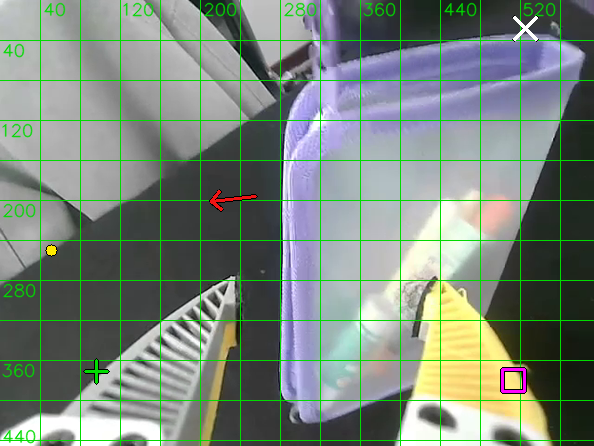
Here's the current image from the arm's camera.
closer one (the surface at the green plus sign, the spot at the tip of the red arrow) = the surface at the green plus sign
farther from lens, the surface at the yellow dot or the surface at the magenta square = the surface at the yellow dot
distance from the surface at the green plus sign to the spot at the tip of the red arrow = 191 mm
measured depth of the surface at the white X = 442 mm
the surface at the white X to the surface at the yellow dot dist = 591 mm
